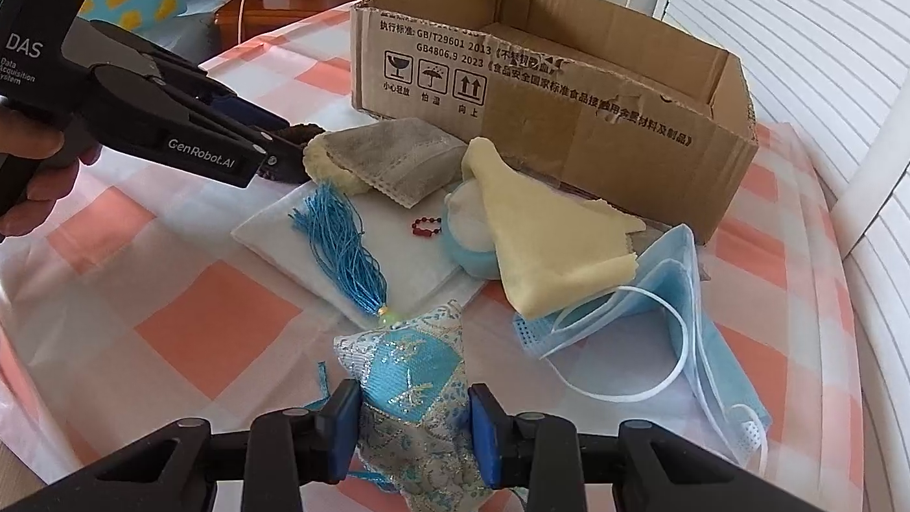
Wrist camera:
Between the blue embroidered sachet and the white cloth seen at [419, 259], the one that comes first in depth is the blue embroidered sachet.
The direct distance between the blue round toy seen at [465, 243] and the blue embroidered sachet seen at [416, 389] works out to 9cm.
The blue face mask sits 16cm from the camera.
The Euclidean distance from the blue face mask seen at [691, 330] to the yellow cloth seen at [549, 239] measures 7cm.
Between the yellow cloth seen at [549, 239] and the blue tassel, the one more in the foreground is the yellow cloth.
